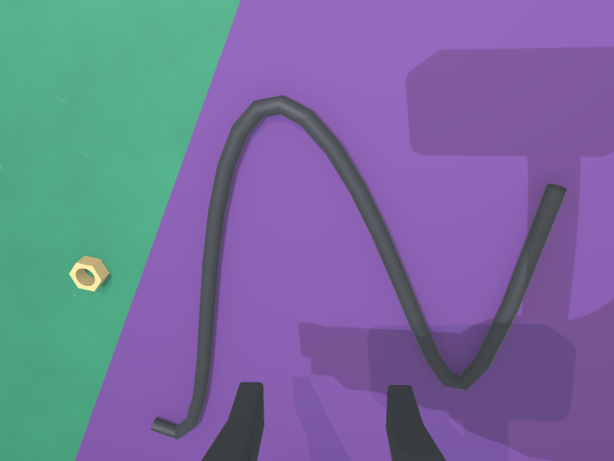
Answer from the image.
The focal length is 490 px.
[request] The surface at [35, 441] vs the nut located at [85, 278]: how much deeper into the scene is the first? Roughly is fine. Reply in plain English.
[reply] Subtracting the depth of the nut located at [85, 278] from that of the surface at [35, 441] gives 58mm.
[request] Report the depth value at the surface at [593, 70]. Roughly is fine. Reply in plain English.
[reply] Relative to the camera, the surface at [593, 70] sits at a depth of 152mm.
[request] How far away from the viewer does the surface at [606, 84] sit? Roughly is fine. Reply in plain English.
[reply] Looking through the camera, the surface at [606, 84] is about 153mm away.
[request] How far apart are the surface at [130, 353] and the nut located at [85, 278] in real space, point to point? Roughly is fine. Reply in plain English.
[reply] Straight-line distance, the surface at [130, 353] to the nut located at [85, 278]: 43mm.
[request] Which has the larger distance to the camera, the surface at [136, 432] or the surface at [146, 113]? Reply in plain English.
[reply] Checking the surface at [136, 432] against the surface at [146, 113], the farther from the camera turns out to be the surface at [136, 432].
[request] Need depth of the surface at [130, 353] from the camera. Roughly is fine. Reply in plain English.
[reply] The depth of the surface at [130, 353] is 233mm.
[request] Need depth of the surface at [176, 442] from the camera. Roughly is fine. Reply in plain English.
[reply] From where the picture was taken, the surface at [176, 442] is about 255mm away.
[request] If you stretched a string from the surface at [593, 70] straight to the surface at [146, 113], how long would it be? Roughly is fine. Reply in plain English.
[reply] The segment joining the surface at [593, 70] and the surface at [146, 113] has a length of 151mm.
